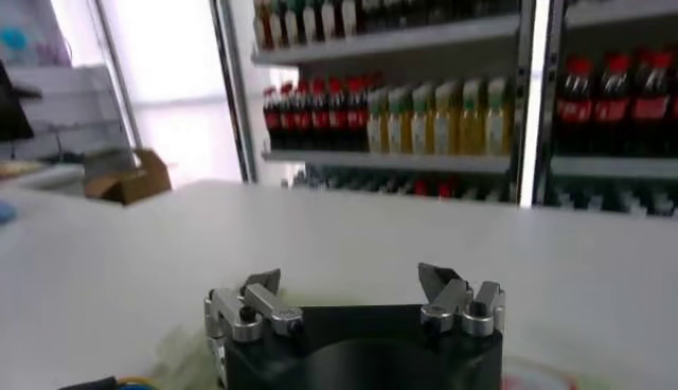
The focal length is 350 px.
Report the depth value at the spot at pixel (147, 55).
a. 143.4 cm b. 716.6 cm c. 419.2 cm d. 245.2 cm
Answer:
d
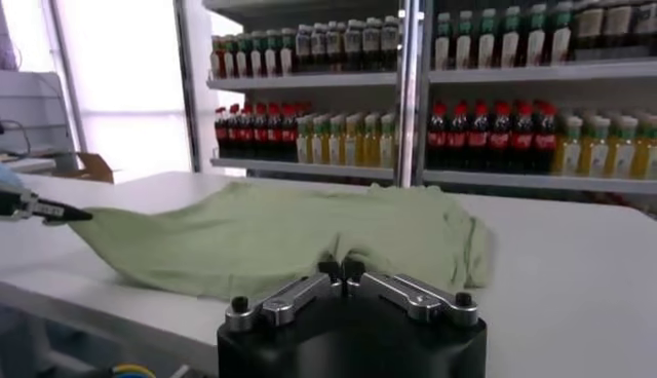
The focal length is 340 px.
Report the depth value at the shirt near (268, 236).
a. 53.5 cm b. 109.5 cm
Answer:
a
